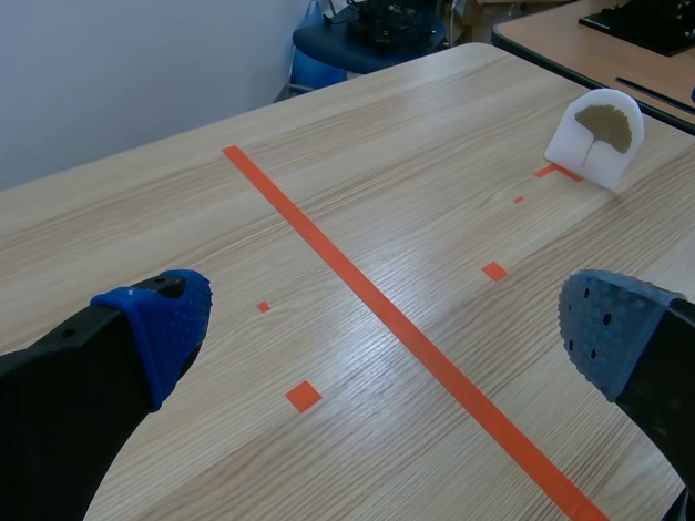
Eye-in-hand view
1. If you measured straight from point (160, 204) to point (489, 395) with a ruler, what would you get?
a. 37.3 centimeters
b. 246.7 centimeters
c. 70.0 centimeters
d. 131.4 centimeters
a. 37.3 centimeters
2. Any idea how far point (624, 159) is from point (524, 109)?
a. 6.7 centimeters
b. 19.1 centimeters
c. 11.3 centimeters
d. 32.2 centimeters
b. 19.1 centimeters
3. Distance of point (524, 109) from camera < 40 centimeters?
a. No
b. Yes
a. No
4. Checking: how far is point (489, 395) from my camera right now?
a. 32.9 centimeters
b. 65.9 centimeters
a. 32.9 centimeters
5. Need the closer of point (482, 236) and point (131, 74) to the camera.
a. point (131, 74)
b. point (482, 236)
b. point (482, 236)
6. Point (282, 368) vs point (160, 204), which is nearer the lens?
a. point (160, 204)
b. point (282, 368)
b. point (282, 368)
7. Looking at this photo, what's the depth of point (624, 159)?
a. 48.2 centimeters
b. 27.4 centimeters
a. 48.2 centimeters
